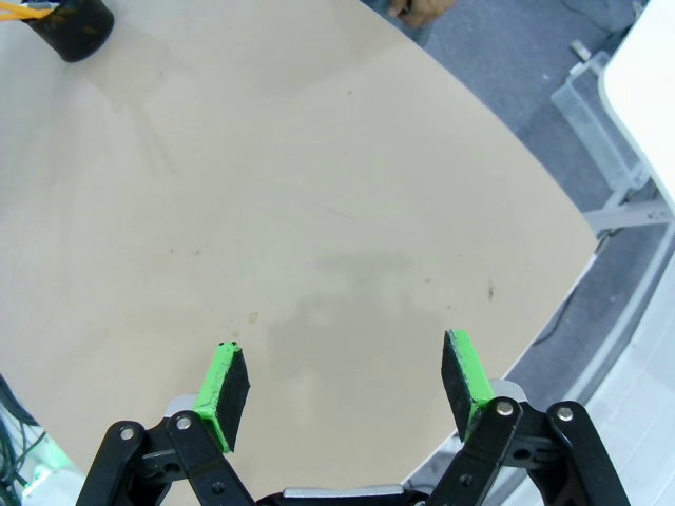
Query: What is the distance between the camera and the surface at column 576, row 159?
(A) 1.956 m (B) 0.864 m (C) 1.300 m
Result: C
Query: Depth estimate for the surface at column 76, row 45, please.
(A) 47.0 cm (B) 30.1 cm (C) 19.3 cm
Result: B
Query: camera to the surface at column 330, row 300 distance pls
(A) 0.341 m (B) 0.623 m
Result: A
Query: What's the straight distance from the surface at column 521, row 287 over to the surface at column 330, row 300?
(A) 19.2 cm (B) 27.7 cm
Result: A
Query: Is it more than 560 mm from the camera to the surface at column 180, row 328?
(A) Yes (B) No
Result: B
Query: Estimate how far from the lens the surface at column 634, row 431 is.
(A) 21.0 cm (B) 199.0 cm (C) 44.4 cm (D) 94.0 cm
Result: D
